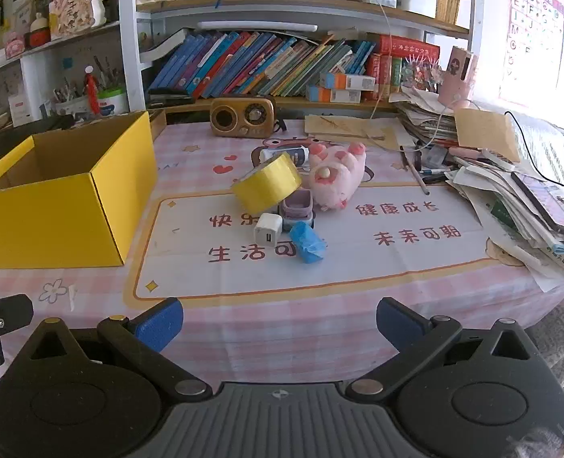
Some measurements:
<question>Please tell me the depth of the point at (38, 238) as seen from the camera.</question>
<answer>Approximately 10.1 inches</answer>
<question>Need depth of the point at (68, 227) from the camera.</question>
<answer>Approximately 10.1 inches</answer>
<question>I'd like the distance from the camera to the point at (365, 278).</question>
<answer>Approximately 11.9 inches</answer>
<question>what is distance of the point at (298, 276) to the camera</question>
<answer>Approximately 11.9 inches</answer>
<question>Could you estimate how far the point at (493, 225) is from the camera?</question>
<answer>Approximately 14.6 inches</answer>
